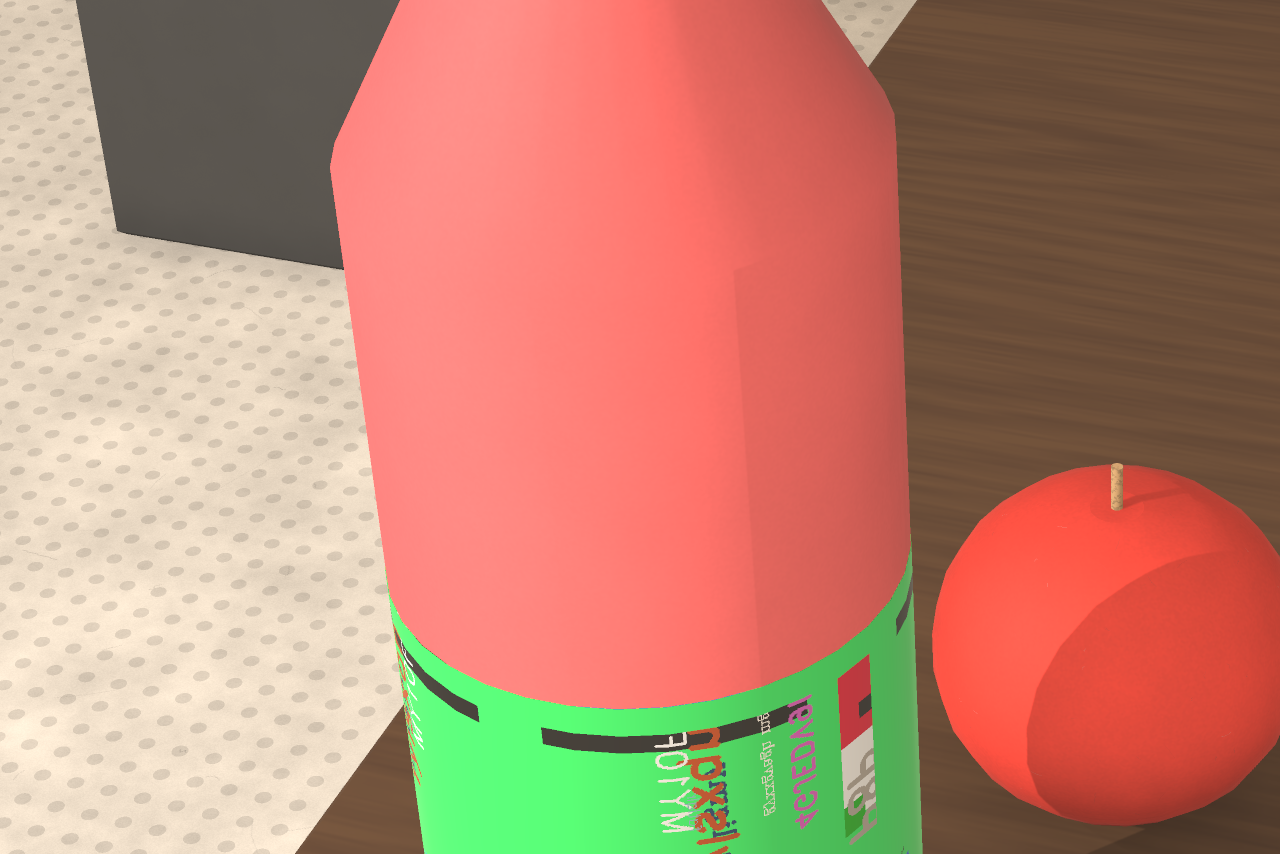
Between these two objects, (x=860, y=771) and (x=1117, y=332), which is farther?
(x=1117, y=332)

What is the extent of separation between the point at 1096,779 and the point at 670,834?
178 mm

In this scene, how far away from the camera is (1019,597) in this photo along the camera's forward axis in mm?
733

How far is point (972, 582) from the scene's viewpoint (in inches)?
29.31

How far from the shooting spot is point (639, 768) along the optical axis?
57.1 centimetres

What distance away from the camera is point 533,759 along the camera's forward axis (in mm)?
575

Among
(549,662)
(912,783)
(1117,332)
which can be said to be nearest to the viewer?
(549,662)

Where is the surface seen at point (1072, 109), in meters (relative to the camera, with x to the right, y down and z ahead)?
(0.123, -0.091, 1.024)

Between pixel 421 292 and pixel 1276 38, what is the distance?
22.37 inches

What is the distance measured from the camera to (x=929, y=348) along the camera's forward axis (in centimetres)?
92.6

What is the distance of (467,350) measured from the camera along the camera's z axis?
21.02 inches

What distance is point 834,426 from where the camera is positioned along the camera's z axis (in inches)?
21.67

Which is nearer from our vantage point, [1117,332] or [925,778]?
[925,778]

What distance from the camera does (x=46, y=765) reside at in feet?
6.066

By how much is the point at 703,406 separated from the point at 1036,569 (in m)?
0.215

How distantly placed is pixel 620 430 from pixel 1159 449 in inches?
14.60

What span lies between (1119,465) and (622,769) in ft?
0.651

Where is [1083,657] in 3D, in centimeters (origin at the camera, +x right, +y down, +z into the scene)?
(8.9, 4.7, 72.4)

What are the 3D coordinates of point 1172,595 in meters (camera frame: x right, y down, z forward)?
(0.108, 0.034, 0.726)

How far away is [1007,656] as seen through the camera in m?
0.732

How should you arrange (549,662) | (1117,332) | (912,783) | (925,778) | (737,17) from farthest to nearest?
(1117,332)
(925,778)
(912,783)
(549,662)
(737,17)

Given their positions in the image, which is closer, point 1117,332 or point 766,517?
point 766,517

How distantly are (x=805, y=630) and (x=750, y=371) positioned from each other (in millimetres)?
52
